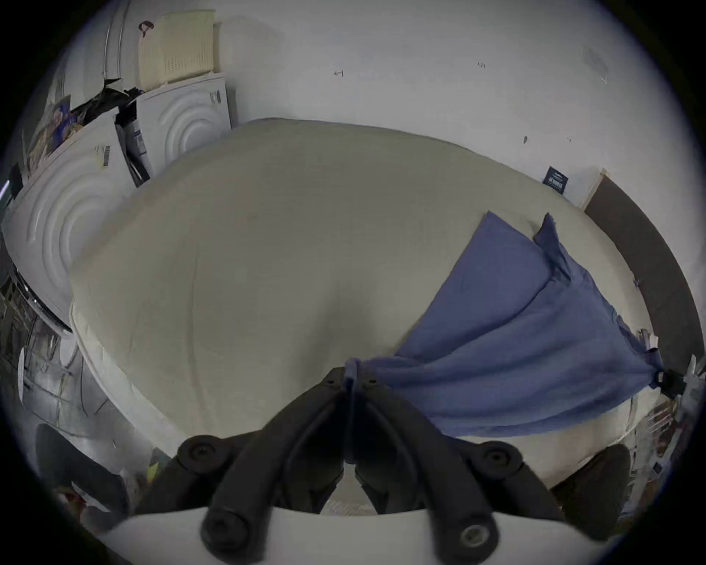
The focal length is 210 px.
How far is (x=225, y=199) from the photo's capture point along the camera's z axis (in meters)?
0.33

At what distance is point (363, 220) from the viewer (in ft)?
1.01

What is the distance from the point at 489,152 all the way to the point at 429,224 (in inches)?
36.41

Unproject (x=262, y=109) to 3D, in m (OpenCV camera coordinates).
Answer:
(-0.512, -0.980, 0.831)

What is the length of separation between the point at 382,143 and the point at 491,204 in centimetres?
41.8

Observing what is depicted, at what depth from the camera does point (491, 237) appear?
31.4 centimetres

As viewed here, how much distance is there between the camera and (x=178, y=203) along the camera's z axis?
0.32m

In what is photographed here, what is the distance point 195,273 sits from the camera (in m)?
0.23

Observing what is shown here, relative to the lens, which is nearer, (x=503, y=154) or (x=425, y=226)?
(x=425, y=226)

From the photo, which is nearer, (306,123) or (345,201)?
(345,201)

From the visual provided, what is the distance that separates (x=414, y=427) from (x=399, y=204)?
0.35 meters

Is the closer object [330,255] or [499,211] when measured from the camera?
[330,255]

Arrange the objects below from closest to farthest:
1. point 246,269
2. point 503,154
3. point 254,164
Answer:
1. point 246,269
2. point 254,164
3. point 503,154

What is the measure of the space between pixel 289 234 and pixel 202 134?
981 mm

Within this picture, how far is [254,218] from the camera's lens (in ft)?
0.98

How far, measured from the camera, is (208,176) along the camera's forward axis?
393 mm

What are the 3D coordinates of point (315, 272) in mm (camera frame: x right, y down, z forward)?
(-45, -14, 245)

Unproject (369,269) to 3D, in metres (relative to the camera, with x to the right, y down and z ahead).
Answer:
(0.019, -0.018, 0.252)

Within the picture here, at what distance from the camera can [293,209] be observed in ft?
1.04

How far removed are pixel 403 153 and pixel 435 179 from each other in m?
0.19

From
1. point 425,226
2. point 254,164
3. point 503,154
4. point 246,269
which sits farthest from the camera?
point 503,154

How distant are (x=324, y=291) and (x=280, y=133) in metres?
0.76

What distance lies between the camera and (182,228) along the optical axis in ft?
0.91
